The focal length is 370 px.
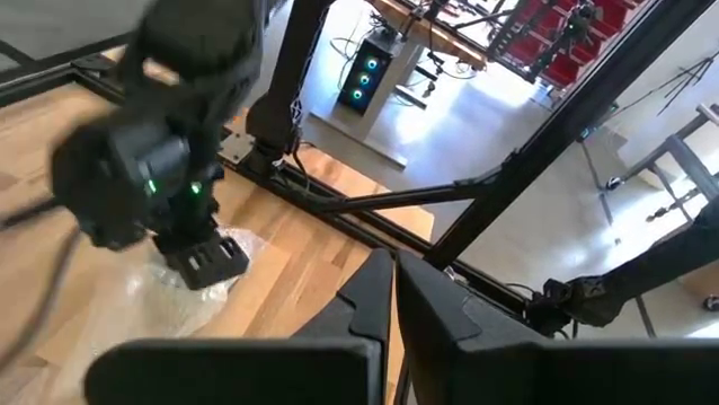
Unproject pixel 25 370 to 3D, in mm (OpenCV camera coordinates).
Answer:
(-339, 171, 370)

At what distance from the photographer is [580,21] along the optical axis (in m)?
1.54

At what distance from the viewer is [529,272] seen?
2.12m

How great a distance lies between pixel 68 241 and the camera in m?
0.47

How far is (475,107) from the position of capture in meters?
3.44

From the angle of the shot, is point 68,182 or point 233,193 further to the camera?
point 233,193

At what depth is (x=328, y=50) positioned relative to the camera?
9.649ft

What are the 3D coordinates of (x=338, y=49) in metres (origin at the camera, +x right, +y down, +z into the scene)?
(-0.169, -1.248, 2.974)

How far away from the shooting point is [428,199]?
572mm

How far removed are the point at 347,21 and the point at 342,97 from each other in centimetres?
111.6

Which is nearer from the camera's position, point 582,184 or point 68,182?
point 68,182

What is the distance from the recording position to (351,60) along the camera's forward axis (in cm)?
282.7

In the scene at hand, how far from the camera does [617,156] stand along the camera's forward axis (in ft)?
12.21

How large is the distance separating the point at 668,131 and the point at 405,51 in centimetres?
293.5

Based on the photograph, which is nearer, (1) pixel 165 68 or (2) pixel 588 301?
(1) pixel 165 68

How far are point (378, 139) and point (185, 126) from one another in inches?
85.74

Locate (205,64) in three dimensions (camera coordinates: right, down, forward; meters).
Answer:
(-0.105, -0.094, 0.250)

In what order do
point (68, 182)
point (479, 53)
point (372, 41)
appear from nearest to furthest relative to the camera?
point (68, 182)
point (479, 53)
point (372, 41)

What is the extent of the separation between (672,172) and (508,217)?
5.814 feet

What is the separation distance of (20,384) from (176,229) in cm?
22.7

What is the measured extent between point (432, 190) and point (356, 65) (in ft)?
6.41

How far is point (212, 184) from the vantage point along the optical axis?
0.34 meters

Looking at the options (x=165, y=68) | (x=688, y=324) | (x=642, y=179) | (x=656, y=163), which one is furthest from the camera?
(x=642, y=179)
